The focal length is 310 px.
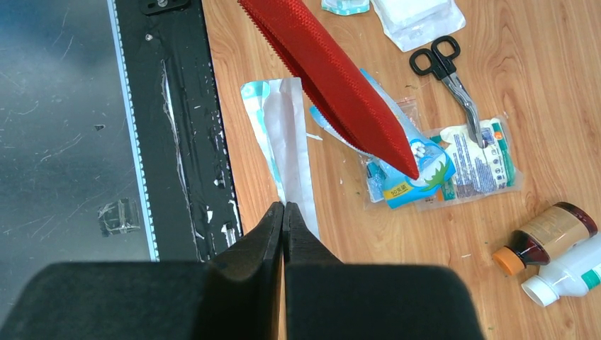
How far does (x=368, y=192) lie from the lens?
0.383m

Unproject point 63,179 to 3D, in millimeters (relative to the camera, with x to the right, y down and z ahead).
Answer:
(-327, 16, 422)

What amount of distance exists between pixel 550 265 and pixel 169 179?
18.28 inches

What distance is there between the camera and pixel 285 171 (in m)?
0.138

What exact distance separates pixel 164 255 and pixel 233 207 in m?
0.114

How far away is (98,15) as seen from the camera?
0.424 metres

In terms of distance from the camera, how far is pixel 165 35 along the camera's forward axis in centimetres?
41.4

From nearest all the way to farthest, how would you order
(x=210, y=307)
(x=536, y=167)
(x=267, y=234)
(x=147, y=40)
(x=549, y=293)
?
1. (x=210, y=307)
2. (x=267, y=234)
3. (x=549, y=293)
4. (x=536, y=167)
5. (x=147, y=40)

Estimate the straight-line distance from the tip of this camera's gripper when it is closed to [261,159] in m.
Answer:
0.255

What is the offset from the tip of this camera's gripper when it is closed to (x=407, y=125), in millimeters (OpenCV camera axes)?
(136, -70, 210)

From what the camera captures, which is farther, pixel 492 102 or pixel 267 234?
pixel 492 102

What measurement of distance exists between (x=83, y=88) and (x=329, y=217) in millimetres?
383

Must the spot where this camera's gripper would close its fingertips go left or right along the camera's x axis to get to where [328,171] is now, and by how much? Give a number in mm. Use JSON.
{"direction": "right", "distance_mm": 45}

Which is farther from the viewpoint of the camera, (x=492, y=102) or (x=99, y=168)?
(x=99, y=168)

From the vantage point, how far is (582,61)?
1.199 ft

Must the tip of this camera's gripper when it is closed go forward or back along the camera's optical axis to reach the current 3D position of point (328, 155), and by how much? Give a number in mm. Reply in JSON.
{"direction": "forward", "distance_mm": 242}

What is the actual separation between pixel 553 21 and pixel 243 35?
0.388 meters

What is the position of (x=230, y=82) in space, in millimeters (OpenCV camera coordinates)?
(-89, -114, 406)

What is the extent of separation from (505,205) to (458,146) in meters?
0.094

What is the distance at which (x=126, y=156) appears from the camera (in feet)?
1.359

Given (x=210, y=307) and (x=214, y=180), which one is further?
(x=214, y=180)

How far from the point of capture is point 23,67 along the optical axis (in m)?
0.432

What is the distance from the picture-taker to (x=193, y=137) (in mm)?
408

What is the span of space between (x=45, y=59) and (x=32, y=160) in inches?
5.67

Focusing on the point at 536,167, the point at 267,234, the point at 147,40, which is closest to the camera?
the point at 267,234

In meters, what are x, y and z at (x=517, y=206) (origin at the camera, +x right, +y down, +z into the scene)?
(0.267, 0.047, 0.368)

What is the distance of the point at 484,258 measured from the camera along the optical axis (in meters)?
0.370
